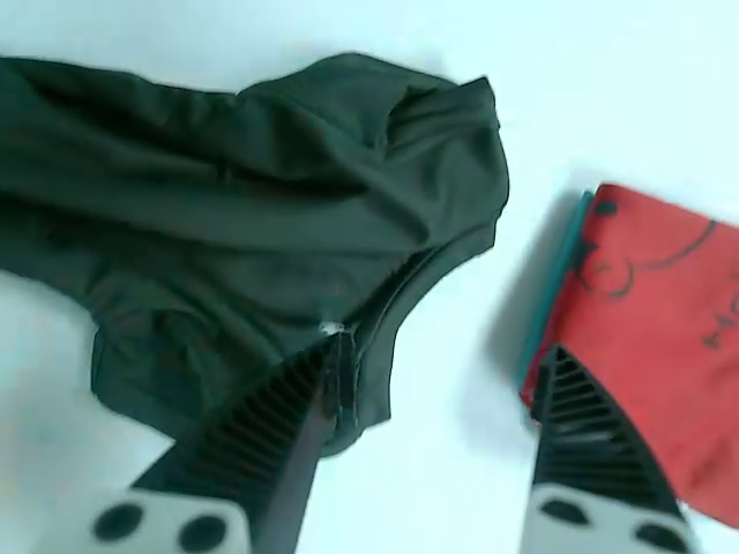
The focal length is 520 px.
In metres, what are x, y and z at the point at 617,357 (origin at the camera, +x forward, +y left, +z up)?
(0.250, -0.112, -0.038)

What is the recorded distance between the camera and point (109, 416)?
26.7 centimetres

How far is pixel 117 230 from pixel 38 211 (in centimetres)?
3.9

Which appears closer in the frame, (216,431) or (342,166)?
(216,431)

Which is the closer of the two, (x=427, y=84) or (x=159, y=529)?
(x=159, y=529)

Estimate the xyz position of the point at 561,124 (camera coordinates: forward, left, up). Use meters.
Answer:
(0.284, -0.097, 0.083)

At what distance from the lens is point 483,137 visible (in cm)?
26.2

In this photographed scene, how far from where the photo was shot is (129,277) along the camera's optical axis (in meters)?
0.258

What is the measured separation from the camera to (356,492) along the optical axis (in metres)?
0.282

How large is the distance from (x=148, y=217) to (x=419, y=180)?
13.2 centimetres

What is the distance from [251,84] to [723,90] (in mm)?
258

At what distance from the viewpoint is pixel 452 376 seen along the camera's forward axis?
28.4 cm

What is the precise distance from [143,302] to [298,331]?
0.077 metres

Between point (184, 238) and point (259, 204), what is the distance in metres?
0.041

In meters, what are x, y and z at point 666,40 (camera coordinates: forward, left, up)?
(0.288, -0.157, 0.131)

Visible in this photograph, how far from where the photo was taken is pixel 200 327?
0.262 m

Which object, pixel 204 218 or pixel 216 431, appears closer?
pixel 216 431

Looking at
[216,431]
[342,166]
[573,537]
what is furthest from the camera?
[342,166]

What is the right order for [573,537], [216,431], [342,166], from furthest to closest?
[342,166] > [216,431] > [573,537]

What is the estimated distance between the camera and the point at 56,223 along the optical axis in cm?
25.8

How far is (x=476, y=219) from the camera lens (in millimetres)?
267

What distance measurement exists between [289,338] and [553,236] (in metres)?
0.153

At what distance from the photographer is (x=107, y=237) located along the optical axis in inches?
10.18
